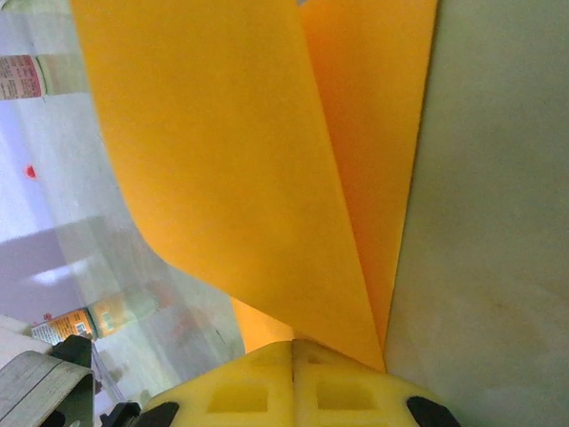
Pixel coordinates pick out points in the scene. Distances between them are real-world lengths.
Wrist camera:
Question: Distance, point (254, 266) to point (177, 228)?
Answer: 16 millimeters

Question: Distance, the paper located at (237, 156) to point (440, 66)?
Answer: 34 millimeters

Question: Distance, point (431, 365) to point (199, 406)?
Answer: 41 millimeters

